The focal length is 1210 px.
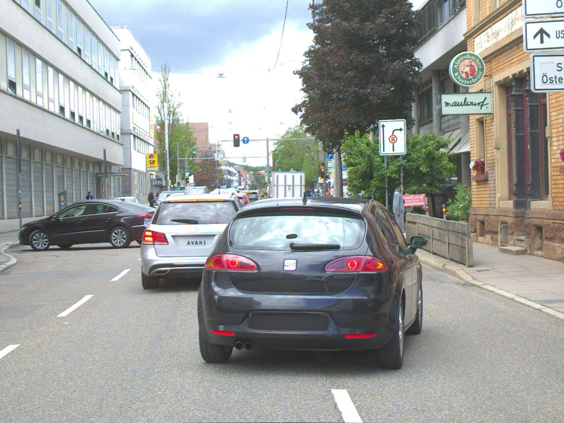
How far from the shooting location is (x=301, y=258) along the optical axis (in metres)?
9.53

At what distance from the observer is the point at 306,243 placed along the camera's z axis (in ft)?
33.2

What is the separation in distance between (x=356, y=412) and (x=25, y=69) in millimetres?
44148

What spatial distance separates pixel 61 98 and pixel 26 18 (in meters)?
9.64

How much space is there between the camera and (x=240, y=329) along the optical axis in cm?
955

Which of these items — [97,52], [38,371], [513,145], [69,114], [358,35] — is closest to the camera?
[38,371]

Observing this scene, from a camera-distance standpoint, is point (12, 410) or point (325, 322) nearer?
point (12, 410)

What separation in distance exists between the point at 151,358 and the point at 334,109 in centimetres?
4862

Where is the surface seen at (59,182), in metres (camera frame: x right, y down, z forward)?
(-11.64, -1.51, 63.14)

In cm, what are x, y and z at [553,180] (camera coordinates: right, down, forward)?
(538, -61, 2405)

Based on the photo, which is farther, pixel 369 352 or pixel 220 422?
pixel 369 352

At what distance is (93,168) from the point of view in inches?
2984

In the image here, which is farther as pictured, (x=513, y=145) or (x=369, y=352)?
(x=513, y=145)

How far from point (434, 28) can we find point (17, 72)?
65.7 feet

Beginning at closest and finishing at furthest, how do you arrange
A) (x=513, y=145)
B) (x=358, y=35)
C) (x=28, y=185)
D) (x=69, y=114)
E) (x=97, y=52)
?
(x=513, y=145), (x=358, y=35), (x=28, y=185), (x=69, y=114), (x=97, y=52)

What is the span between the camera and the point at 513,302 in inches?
660

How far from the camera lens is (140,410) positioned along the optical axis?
8388mm

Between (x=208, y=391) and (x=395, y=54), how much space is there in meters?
42.7

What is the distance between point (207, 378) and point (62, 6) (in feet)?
174

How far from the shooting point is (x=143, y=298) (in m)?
17.7

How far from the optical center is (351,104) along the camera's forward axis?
47659mm

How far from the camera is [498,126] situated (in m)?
28.2

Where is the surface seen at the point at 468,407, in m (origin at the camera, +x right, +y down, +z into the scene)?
(1.33, 1.39, 8.66)
